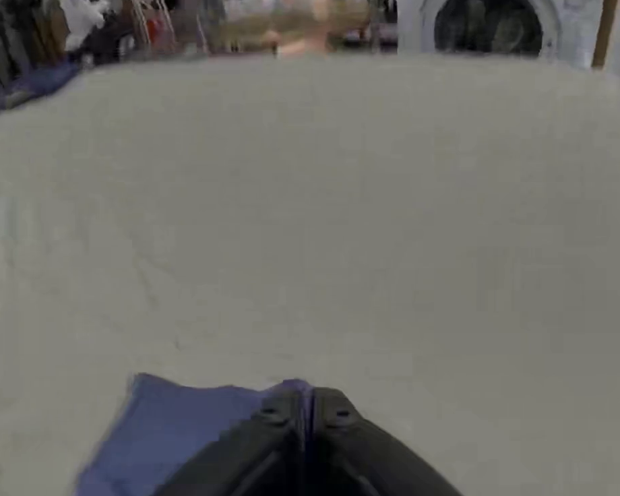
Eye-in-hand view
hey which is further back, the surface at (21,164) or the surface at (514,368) Between the surface at (21,164) and the surface at (514,368), the one lying at greater depth is the surface at (21,164).
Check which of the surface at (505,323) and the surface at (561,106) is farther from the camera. In terms of distance to the camera, between the surface at (505,323) and the surface at (561,106) the larger belongs to the surface at (561,106).
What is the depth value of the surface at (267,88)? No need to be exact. The depth of the surface at (267,88) is 65 centimetres.
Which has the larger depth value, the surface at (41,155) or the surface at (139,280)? Given the surface at (41,155) and the surface at (139,280), the farther one from the lens is the surface at (41,155).
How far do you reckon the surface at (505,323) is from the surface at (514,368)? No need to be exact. The segment joining the surface at (505,323) and the surface at (514,368) has a length of 4 centimetres.
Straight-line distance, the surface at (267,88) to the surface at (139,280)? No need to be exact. Straight-line distance, the surface at (267,88) to the surface at (139,280): 45 centimetres.
